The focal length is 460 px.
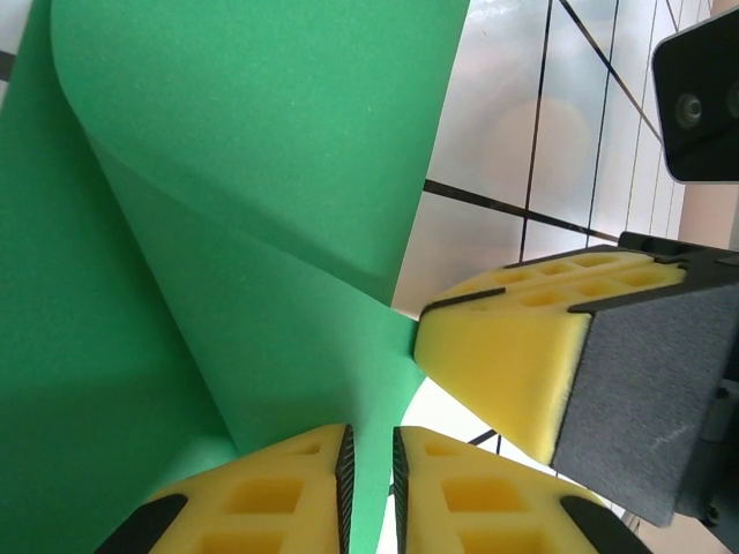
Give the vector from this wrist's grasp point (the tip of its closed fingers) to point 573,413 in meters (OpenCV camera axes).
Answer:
(0.042, -0.006, 0.002)

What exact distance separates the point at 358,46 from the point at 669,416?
0.357 feet

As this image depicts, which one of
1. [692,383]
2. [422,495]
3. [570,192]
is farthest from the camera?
[570,192]

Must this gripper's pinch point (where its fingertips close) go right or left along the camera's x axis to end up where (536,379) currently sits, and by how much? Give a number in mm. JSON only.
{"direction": "right", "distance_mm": 34}

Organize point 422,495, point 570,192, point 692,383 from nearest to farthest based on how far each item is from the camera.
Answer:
point 422,495 < point 692,383 < point 570,192

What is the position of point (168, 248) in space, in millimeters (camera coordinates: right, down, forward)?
(-35, -5, 79)

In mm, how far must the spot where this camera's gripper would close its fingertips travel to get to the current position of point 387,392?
25

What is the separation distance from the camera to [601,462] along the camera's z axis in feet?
0.321

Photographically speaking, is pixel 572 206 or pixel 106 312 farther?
pixel 572 206

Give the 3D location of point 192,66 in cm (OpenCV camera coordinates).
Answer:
(-3.1, -3.8, 8.0)

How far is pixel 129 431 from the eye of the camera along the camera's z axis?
82mm

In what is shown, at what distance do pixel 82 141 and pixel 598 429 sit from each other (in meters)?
0.111

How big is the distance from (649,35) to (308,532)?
418mm

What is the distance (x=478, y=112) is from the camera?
16.4 centimetres

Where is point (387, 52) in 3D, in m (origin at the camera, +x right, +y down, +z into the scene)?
(0.005, -0.059, 0.119)

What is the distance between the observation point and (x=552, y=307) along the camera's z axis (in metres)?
0.099

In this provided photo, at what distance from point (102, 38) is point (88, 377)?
5.5 cm

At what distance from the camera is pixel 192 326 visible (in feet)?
0.278

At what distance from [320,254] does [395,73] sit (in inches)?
2.14

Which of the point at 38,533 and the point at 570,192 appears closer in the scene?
the point at 38,533

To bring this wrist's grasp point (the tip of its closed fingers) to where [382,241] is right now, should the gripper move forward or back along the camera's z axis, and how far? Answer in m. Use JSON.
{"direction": "forward", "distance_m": 0.032}

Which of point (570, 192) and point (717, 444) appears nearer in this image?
point (717, 444)

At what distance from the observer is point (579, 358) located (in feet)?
0.306

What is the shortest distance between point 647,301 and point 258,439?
85 millimetres

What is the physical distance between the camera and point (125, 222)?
0.077 metres

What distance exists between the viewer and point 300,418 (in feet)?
0.332

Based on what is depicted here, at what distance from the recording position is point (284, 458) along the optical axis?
7.5 centimetres
